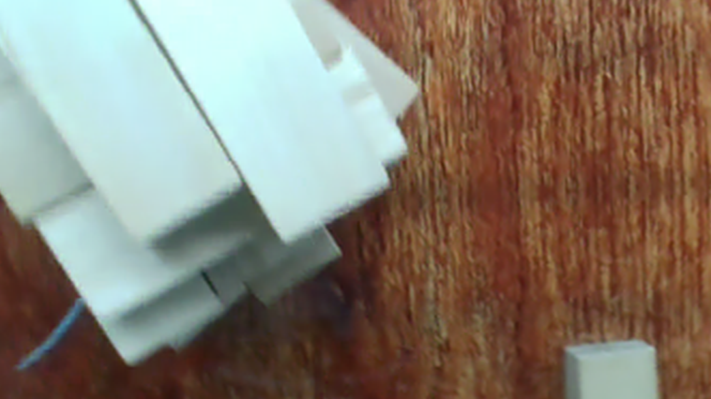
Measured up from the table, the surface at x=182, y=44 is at 10 cm.
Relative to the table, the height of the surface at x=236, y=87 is 10 cm.
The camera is 29 cm above the table.
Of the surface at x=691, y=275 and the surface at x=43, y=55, the surface at x=691, y=275 is lower.
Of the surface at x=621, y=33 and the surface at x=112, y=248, the surface at x=621, y=33 is lower.
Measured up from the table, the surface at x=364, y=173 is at 10 cm.
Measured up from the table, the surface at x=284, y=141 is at 10 cm.
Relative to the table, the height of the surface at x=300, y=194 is 10 cm.
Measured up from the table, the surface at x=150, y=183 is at 10 cm.
